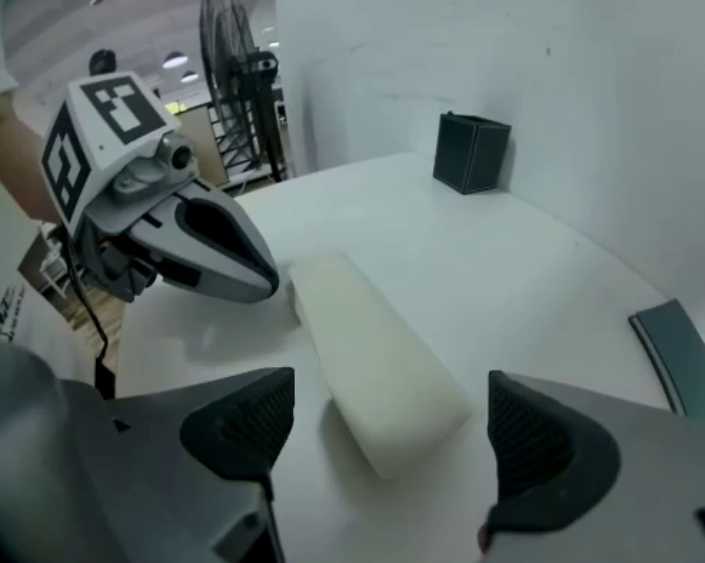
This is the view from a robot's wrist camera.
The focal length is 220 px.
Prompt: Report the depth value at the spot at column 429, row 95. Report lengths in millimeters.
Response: 366 millimeters

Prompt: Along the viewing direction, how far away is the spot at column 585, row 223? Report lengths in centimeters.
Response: 21.9 centimeters

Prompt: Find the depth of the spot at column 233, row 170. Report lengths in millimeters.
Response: 2433 millimeters

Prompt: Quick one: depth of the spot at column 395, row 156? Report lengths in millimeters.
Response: 474 millimeters

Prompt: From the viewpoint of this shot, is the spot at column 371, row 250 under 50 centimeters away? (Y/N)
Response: Y

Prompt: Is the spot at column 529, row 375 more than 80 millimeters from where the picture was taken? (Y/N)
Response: Y

